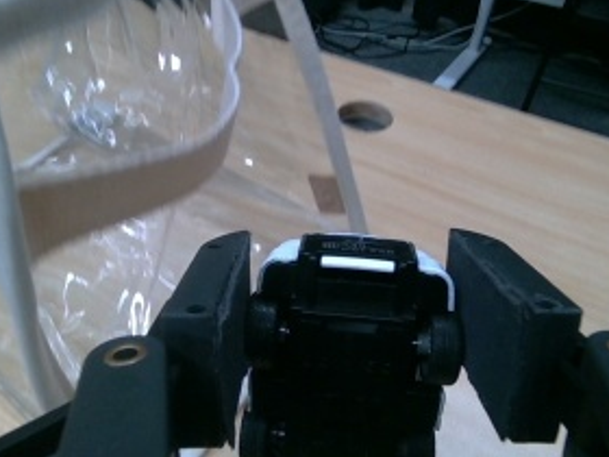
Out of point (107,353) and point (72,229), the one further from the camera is point (72,229).
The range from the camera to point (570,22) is 123.5 centimeters.
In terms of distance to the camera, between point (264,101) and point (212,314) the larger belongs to point (264,101).
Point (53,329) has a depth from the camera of 26.0 centimeters.
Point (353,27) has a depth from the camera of 195.6 centimeters.
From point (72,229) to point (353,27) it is 203.7 centimeters.
